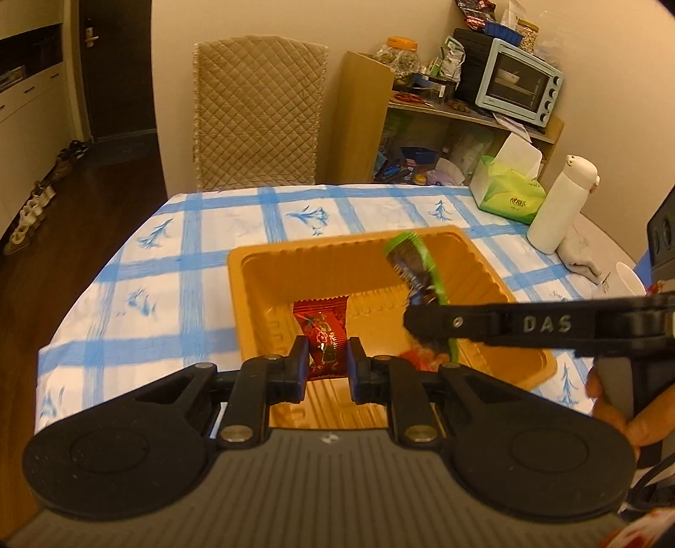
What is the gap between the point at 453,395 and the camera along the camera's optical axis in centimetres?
7.8

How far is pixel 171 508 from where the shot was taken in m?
0.04

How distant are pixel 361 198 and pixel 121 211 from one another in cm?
170.7

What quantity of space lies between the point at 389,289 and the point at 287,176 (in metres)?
0.85

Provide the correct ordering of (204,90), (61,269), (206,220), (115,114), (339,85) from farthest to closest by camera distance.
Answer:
(115,114) → (61,269) → (339,85) → (204,90) → (206,220)

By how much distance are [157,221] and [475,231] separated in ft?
1.64

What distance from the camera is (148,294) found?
31.4 centimetres

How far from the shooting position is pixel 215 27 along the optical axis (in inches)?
32.20

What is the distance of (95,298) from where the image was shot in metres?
0.29

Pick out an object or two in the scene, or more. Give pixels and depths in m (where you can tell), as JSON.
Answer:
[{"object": "green packet", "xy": [413, 265], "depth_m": 0.190}, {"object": "red candy", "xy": [322, 333], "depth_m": 0.155}, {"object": "orange tray", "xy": [252, 290]}]

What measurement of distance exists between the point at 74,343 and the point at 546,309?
39.4 cm

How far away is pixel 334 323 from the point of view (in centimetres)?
15.9

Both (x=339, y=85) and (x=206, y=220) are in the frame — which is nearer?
(x=206, y=220)

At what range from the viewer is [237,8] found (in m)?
0.79

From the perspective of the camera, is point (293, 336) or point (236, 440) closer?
point (236, 440)

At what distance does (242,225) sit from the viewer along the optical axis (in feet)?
1.37

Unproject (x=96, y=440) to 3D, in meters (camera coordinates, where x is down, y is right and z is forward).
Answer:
(0.038, -0.051, 0.046)

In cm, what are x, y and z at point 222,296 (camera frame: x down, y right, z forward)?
(3.2, -11.7, 32.9)
